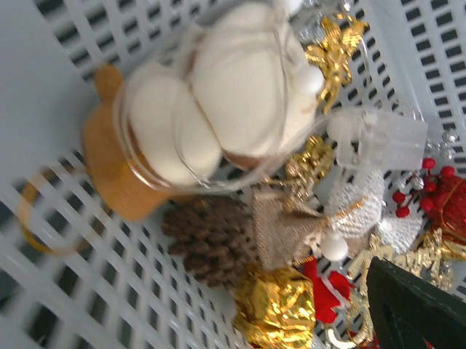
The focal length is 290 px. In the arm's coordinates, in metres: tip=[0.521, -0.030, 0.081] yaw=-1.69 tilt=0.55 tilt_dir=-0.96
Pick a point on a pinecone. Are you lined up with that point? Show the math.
Pinecone: at (210, 240)
Going straight down, the gripper lands at: (186, 228)
Error right in the image ≈ 0.013 m
Error up in the image ≈ -0.009 m
Image right, in the arm's axes = (cos(yaw), sin(yaw)) = (cos(-1.69), sin(-1.69)) = (-0.119, -0.993)
Image up, in the arm's axes = (-sin(yaw), cos(yaw)) = (0.993, -0.119)
Move = error right × image right + error up × image up = 0.013 × (-0.119, -0.993) + (-0.009) × (0.993, -0.119) = (-0.010, -0.012) m
New position = tip + move = (0.521, -0.030) + (-0.010, -0.012) = (0.511, -0.042) m
Length of the move = √((-0.010)² + (-0.012)²) = 0.016 m
Lined up (within 0.02 m)? 0.016 < 0.02, so yes
